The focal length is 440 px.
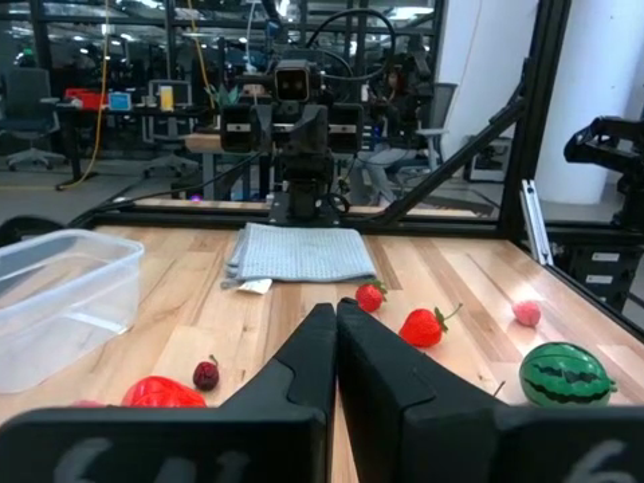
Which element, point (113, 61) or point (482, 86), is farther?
point (482, 86)

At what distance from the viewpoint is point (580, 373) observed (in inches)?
13.56

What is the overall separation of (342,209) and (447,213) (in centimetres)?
22.5

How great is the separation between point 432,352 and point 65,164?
5.42 metres

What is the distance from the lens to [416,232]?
31.71 inches

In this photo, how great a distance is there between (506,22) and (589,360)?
4.82m

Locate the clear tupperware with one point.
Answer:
[24,302]

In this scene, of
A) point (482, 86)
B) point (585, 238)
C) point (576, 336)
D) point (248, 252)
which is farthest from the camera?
point (482, 86)

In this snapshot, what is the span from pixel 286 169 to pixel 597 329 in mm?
490

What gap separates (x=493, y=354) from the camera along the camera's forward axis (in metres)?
0.46

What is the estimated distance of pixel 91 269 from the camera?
465 millimetres

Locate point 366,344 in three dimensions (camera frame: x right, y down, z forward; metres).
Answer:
(0.008, 0.019, 0.081)

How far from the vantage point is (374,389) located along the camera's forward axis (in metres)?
0.07

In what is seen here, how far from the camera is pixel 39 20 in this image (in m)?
4.20

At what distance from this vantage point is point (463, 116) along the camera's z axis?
4721mm

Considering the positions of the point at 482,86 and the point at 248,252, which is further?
the point at 482,86

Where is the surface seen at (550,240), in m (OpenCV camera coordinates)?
(0.419, -0.001, 0.825)

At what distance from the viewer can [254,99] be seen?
0.59 meters
